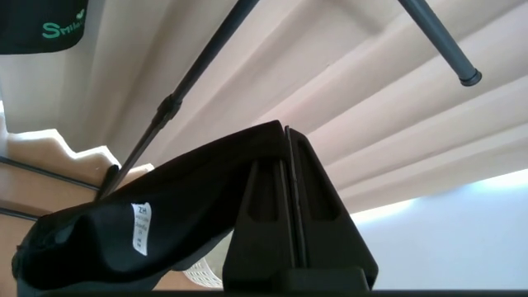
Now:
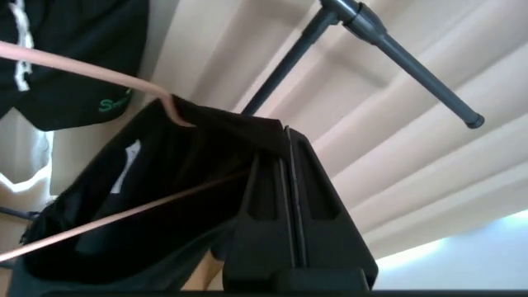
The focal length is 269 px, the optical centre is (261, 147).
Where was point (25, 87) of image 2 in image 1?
out of view
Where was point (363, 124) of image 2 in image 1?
[350, 76]
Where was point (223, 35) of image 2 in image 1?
out of view
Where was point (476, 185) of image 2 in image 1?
[457, 148]
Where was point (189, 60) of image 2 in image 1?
out of view
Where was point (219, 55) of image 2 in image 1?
out of view
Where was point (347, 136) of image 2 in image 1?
[332, 88]
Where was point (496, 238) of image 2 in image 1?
[465, 200]
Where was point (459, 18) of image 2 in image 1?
out of view
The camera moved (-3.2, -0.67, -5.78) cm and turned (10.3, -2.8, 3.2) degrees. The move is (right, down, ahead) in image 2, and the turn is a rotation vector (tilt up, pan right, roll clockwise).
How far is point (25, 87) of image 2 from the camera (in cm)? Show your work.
Same point in image 1: out of view, so can't triangulate
Depth by eye ≈ 48.8 cm
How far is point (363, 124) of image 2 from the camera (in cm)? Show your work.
Same point in image 1: (350, 76)
Lens distortion: small
Without the rotation = (350, 76) rotated by (-10.3, 2.8, -3.2) degrees = (359, 120)
Parallax in x = 359 − 363 = -4 px, too small to triangulate
Depth by eye ≈ 77.1 cm
